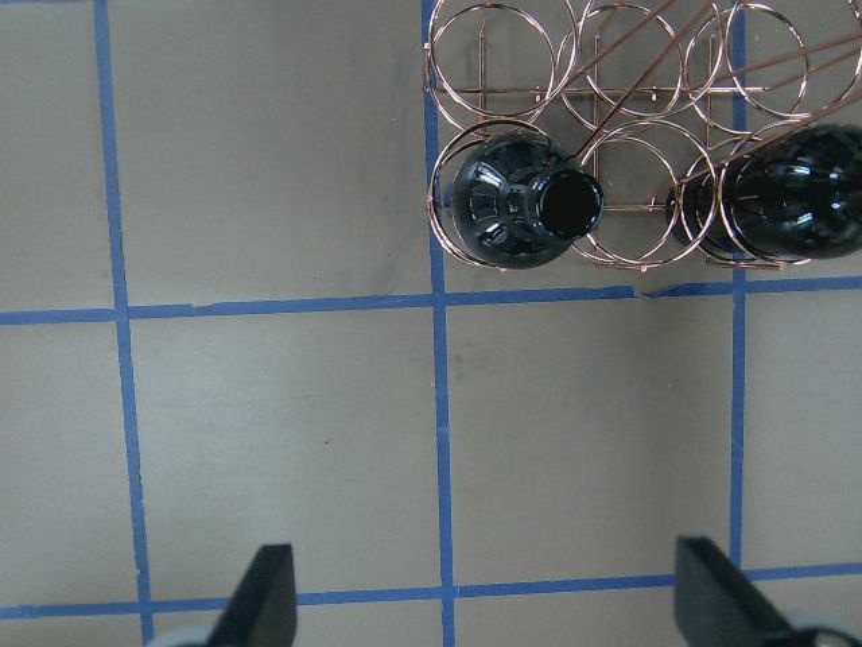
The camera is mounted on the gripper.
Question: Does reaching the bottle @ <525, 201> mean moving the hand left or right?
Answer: right

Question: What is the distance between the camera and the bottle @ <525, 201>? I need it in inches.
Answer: 9.6

